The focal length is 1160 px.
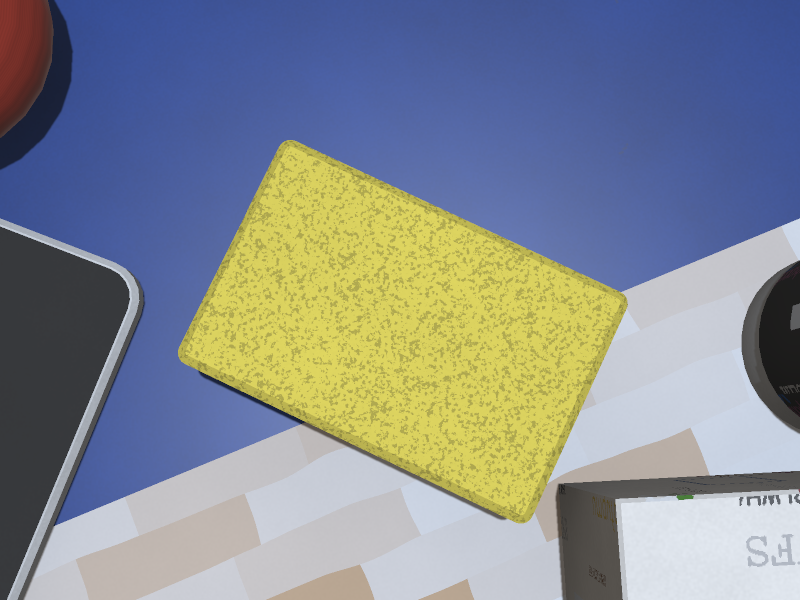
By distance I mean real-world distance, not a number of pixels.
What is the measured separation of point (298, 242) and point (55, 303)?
7.2 cm

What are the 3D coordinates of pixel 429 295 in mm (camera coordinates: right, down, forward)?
(7, -1, 258)

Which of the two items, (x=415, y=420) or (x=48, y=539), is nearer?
(x=415, y=420)

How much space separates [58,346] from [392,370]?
0.090m

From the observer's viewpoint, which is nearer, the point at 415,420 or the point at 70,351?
the point at 415,420

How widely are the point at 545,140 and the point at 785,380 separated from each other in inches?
3.42

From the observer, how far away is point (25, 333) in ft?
0.951

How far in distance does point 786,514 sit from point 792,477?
0.164ft

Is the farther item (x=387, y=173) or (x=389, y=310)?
(x=387, y=173)

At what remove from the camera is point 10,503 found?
11.21 inches

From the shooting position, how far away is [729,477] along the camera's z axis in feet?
0.905

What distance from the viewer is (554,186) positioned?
0.303 metres

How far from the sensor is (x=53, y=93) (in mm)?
307

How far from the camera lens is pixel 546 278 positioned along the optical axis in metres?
0.258

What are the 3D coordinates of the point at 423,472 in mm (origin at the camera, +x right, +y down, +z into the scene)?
(5, 38, 254)

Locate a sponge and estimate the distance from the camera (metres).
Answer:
[404,330], 0.257 metres

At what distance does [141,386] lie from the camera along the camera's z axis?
0.975 feet

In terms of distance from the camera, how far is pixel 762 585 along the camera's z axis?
211mm
